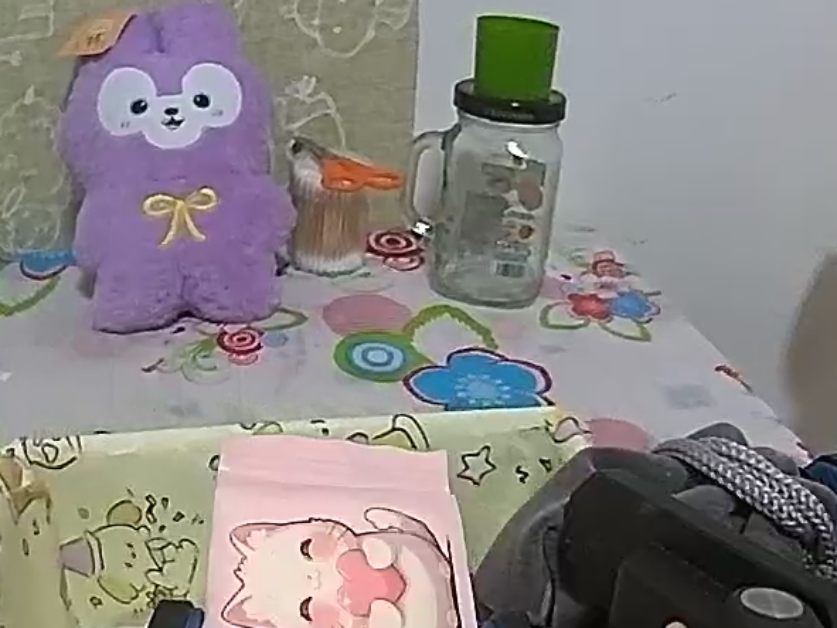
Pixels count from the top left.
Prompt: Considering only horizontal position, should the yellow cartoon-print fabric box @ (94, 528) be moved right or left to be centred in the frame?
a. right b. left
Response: a

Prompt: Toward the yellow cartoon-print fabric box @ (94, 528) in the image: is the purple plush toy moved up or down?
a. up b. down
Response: b

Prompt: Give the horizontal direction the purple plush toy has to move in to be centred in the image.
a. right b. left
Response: a

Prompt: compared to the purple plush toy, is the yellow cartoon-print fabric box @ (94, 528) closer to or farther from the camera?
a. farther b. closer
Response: b

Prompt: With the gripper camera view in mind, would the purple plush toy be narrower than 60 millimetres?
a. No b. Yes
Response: a

